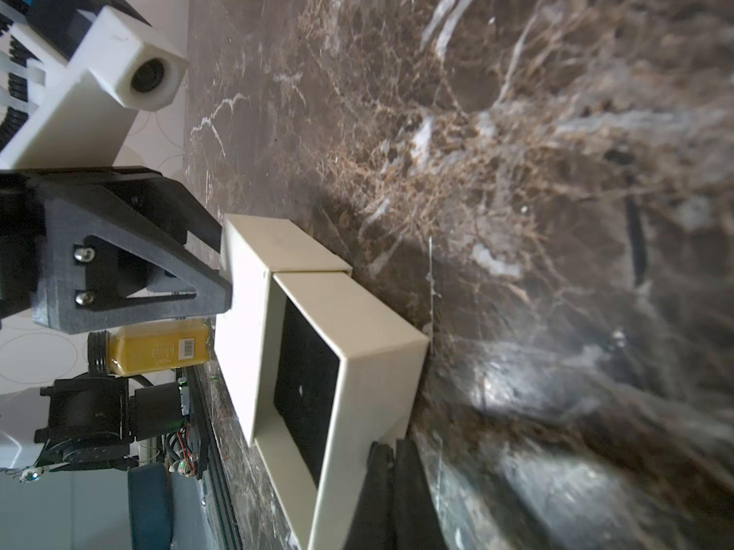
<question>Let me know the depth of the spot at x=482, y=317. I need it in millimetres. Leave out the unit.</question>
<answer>89</answer>
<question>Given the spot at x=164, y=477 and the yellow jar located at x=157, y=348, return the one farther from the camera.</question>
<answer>spot at x=164, y=477</answer>
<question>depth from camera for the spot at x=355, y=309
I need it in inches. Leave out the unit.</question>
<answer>4.5</answer>
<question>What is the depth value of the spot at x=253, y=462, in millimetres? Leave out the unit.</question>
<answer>273</answer>
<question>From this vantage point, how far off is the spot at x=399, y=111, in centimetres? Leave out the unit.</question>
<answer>11.7</answer>
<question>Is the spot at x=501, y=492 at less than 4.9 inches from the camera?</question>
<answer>yes</answer>
